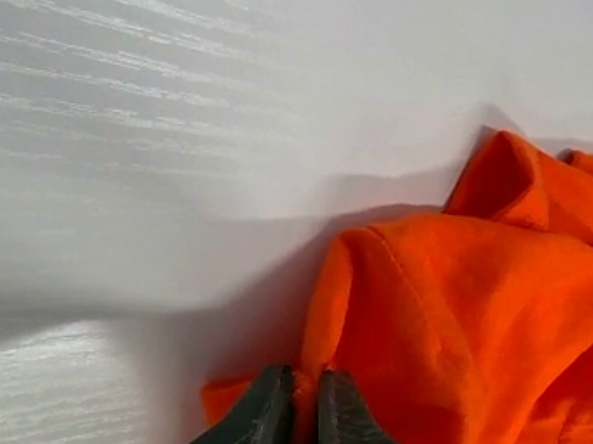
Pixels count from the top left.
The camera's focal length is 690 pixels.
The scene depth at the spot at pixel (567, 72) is 19.2 cm.
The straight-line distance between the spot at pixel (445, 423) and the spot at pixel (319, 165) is 6.6 cm.
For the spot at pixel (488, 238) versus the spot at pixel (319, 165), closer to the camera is the spot at pixel (319, 165).
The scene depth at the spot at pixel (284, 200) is 15.1 cm.
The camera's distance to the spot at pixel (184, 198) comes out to 13.6 cm.
